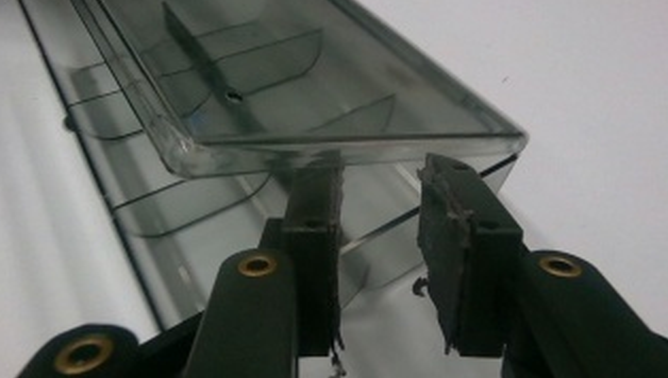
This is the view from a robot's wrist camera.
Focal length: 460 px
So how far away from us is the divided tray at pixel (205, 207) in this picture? About 18.3 cm.
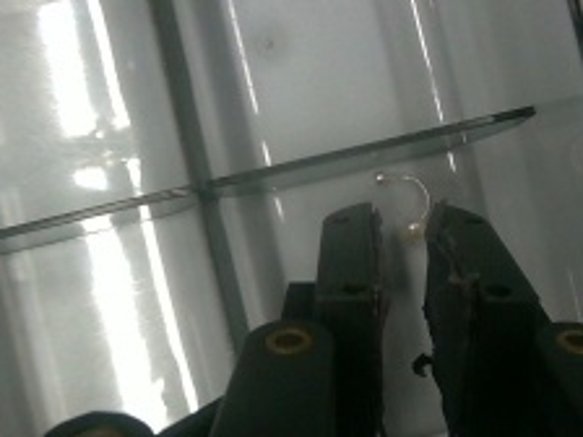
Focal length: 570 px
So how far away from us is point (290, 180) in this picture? About 11.8 cm.
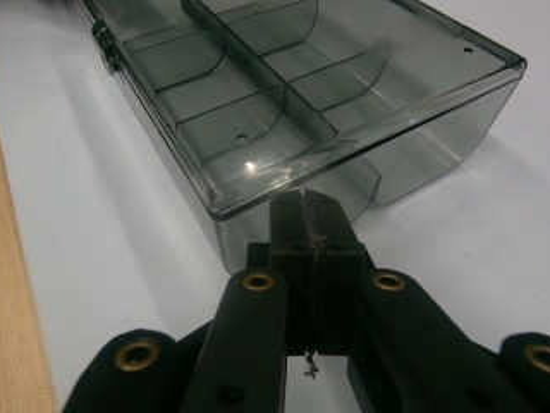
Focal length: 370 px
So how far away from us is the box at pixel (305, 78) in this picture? About 20.3 cm.
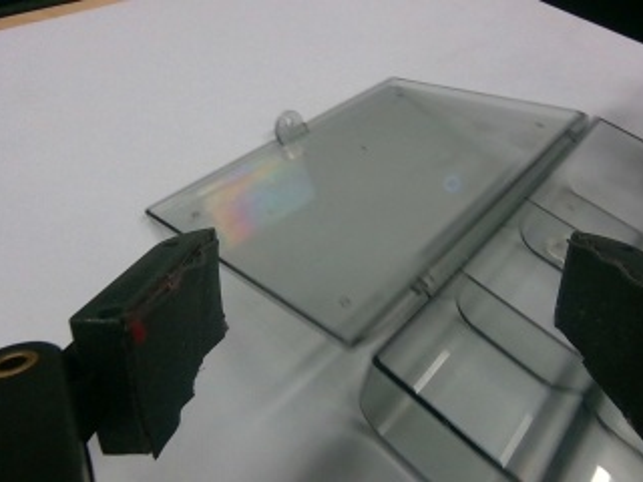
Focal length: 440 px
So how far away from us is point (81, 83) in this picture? About 26.4 cm.
